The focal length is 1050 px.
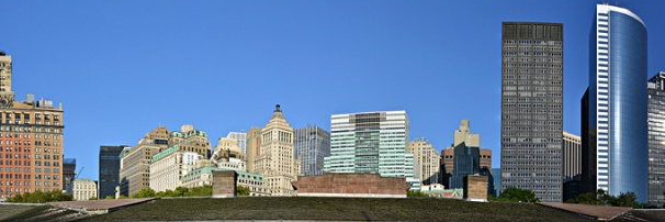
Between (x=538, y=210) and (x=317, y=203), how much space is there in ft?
32.4

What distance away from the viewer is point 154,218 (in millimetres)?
40170

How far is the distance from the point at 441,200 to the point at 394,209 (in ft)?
18.2

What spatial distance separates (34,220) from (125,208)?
4.00 m

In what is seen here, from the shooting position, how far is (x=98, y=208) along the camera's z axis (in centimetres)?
4513

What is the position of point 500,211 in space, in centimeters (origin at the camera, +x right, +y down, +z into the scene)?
(707, 422, 4401)

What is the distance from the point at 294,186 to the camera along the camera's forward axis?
49.4 m

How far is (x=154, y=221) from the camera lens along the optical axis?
39.5 metres

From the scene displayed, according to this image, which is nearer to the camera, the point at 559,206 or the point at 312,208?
the point at 312,208

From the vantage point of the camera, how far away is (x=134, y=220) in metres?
40.1

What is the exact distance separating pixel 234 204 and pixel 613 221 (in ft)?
51.9

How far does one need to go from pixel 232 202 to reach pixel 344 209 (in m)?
5.54

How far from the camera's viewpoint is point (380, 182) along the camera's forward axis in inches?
1896

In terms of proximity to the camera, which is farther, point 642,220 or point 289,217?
point 642,220

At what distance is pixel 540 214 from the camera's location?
4373 cm

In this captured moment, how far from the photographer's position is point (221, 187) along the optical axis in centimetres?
4988

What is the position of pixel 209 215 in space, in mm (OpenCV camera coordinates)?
(-4641, 3945, 39817)

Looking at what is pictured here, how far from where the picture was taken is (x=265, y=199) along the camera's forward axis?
4592 centimetres

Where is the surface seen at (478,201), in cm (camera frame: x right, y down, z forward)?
(666, 412, 4771)

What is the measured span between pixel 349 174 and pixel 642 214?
14.1 m

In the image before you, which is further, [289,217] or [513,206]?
[513,206]
